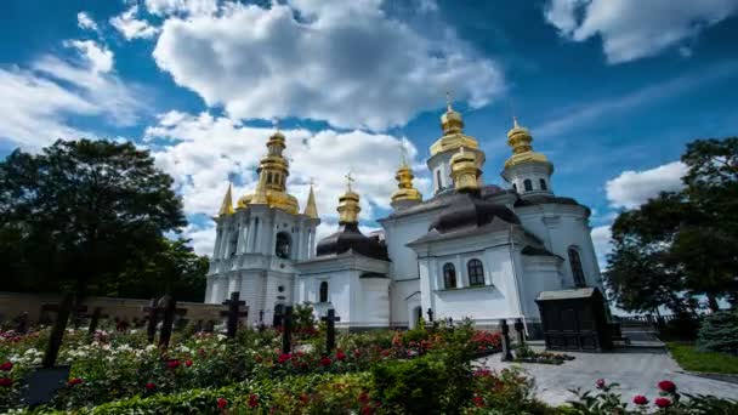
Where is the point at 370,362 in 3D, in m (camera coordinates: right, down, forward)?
(0.04, 3.55, 8.12)

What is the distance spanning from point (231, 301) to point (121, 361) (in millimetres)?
3393

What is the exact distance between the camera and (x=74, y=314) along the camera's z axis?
13.3m

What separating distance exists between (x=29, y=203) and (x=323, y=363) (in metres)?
24.6

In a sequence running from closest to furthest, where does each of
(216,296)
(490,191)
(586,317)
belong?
(586,317) → (490,191) → (216,296)

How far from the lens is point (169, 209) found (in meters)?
25.2

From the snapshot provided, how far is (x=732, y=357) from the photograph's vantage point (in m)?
9.73

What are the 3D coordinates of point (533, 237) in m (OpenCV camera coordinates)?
(10.10, 1.83, 21.77)

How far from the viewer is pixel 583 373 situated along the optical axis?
8.92 m

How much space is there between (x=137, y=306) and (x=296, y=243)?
49.4ft

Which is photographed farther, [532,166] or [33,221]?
[532,166]

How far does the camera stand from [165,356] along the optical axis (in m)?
6.50

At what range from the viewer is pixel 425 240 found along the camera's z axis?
2059 centimetres

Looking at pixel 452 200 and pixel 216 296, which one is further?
pixel 216 296

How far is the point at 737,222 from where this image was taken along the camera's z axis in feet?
58.2

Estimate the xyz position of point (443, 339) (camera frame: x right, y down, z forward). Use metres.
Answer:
(1.70, 2.99, 8.05)

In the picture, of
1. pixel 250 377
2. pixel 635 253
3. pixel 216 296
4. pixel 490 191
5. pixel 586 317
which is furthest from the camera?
pixel 216 296

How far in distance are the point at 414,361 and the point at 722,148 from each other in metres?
25.7

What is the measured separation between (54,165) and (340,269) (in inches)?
765

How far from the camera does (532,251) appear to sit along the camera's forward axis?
1861cm

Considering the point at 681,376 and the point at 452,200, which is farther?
the point at 452,200

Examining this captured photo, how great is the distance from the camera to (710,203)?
2031 cm

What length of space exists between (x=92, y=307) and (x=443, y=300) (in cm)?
2408
